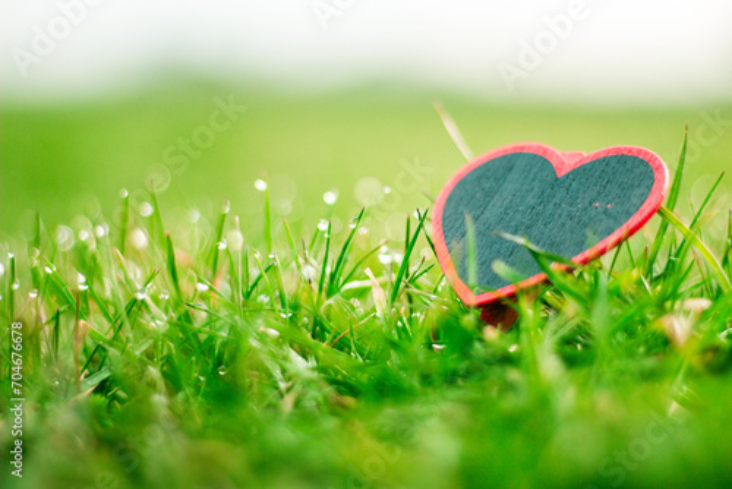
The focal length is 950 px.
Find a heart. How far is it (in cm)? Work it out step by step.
Pixel: (540, 211)
Endpoints: (435, 246), (666, 170)
Size in pixels = sqrt((666 - 435)**2 + (246 - 170)**2) = 243 px
True size ~ 6.0 cm
Distance from the camera = focal length * true size / size in pixels = 950 * 6.0 / 243 = 23.5 cm
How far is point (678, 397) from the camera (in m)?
0.195
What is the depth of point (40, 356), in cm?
23.8
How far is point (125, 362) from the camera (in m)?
0.224
